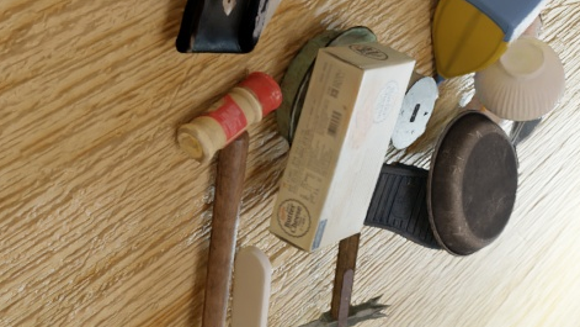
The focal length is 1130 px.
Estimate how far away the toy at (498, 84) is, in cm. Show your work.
Edges: (448, 129), (550, 47)
True size ≈ 17.7 cm
Size in the image = √((550 − 448)² + (129 − 47)²) = 131 px
Distance from the camera = focal length × true size / size in the image = 1130 × 17.7 / 131 = 152.7 cm
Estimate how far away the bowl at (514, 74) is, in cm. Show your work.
Edges: (473, 77), (565, 77)
True size ≈ 11.6 cm
Size in the image = 565 − 473 = 92 px
Distance from the camera = focal length × true size / size in the image = 1130 × 11.6 / 92 = 142.5 cm
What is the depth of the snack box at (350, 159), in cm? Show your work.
Edges: (371, 41), (304, 251)
True size ≈ 22.6 cm
Size in the image = √((371 − 304)² + (251 − 41)²) = 220 px
Distance from the camera = focal length × true size / size in the image = 1130 × 22.6 / 220 = 116.1 cm
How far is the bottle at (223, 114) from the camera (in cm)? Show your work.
Edges: (183, 153), (276, 81)
True size ≈ 10.9 cm
Size in the image = √((276 − 183)² + (153 − 81)²) = 118 px
Distance from the camera = focal length × true size / size in the image = 1130 × 10.9 / 118 = 104.4 cm
